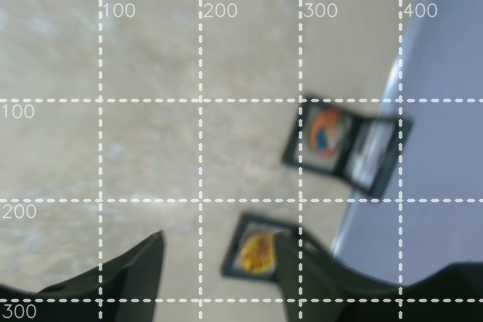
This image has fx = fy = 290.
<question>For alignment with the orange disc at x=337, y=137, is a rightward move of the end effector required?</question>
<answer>yes</answer>
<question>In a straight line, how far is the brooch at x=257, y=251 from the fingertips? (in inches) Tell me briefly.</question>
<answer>That's about 6.4 inches.</answer>
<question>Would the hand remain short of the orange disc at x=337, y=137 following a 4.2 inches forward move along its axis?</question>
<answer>yes</answer>
